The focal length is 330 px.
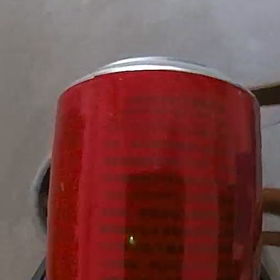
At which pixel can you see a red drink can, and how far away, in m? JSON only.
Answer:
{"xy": [152, 245], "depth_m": 0.076}

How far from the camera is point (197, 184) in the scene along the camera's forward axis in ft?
0.266

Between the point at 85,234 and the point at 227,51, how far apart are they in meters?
0.890

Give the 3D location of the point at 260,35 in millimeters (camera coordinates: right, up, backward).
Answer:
(352, 323, -915)

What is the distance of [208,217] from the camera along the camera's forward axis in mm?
80

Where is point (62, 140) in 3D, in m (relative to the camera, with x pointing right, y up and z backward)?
(-0.022, 0.000, -0.094)

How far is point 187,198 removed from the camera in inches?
3.14

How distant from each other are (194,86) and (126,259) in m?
0.048

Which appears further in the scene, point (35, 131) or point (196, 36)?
point (196, 36)

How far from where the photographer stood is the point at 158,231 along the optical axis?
7.7cm

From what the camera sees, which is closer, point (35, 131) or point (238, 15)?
point (35, 131)

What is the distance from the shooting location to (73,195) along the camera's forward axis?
0.284 feet

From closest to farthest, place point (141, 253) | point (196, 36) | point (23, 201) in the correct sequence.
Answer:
point (141, 253) < point (23, 201) < point (196, 36)

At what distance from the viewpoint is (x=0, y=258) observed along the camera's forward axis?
2.346ft

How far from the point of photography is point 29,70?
0.793m

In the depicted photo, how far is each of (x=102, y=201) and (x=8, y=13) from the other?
0.879m

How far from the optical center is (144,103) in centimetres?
8.5

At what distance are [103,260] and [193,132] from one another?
0.039 metres
